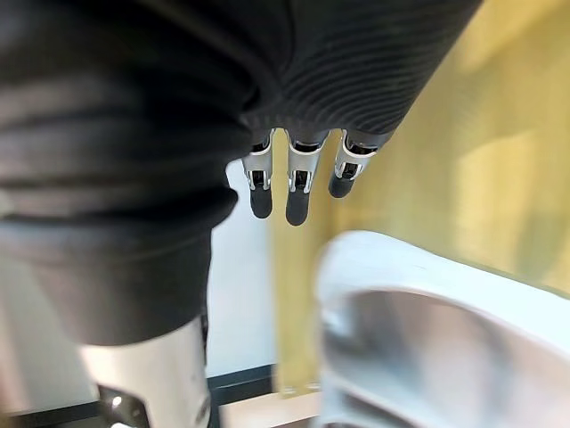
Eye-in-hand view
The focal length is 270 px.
The spot at pixel 519,262 and the spot at pixel 362,76: which is further from the camera?
The spot at pixel 519,262
Say which is more distant from the camera: the spot at pixel 445,256 or the spot at pixel 482,163.
The spot at pixel 445,256
So which is further, the spot at pixel 186,70 or the spot at pixel 409,187?
The spot at pixel 409,187
How far is the spot at pixel 124,132 from me, looking through this camera?
Approx. 4.0 centimetres
